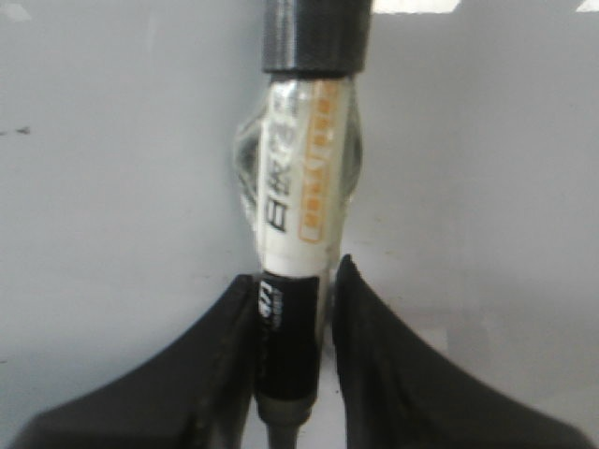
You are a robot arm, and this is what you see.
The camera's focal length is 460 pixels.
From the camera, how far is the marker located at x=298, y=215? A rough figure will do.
In this image, the depth of the marker located at x=298, y=215 is roughly 10 centimeters.
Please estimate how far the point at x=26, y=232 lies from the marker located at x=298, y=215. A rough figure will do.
The point at x=26, y=232 and the marker located at x=298, y=215 are 7 centimeters apart.
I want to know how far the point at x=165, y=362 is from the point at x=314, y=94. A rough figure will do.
The distance of the point at x=165, y=362 from the point at x=314, y=94 is about 6 centimeters.
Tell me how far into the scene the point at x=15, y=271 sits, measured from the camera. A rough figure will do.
Looking through the camera, the point at x=15, y=271 is about 11 centimeters away.
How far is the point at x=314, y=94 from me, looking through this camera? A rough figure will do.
The depth at the point at x=314, y=94 is 9 centimeters.
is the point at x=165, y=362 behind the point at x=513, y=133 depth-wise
No.
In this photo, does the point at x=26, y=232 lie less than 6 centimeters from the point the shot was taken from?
No.
